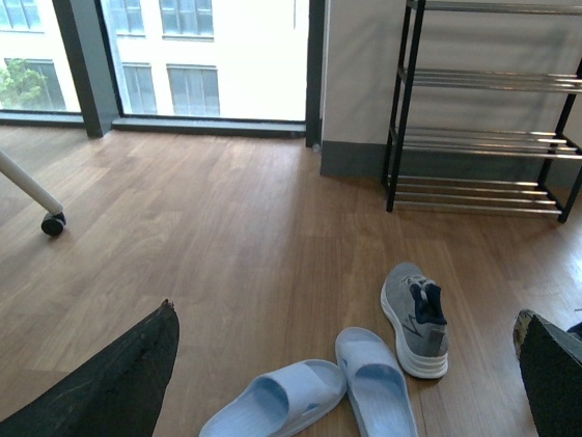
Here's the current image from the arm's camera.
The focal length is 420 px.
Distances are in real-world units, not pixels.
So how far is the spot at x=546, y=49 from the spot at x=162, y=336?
about 1285 millimeters
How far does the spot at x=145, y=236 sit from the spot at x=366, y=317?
about 587 millimeters
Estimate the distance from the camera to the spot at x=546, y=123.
about 1190 millimeters
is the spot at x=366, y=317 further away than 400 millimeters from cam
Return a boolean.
true
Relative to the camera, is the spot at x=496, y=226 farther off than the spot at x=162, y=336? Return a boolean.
true
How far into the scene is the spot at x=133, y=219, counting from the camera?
about 1118 millimeters
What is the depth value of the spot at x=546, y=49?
about 1064 millimeters
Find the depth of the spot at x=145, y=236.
about 1041 millimeters
